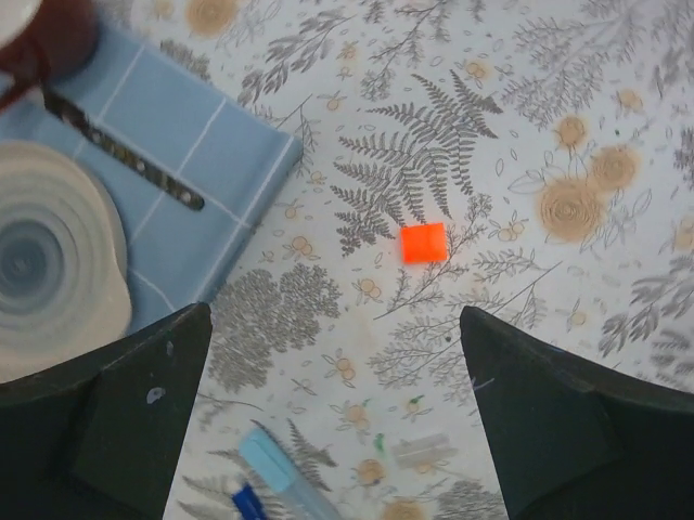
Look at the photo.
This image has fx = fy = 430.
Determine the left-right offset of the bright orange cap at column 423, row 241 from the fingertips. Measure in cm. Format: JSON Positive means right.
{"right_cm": 6.0}
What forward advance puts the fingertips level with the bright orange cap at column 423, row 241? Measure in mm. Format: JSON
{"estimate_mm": 121}
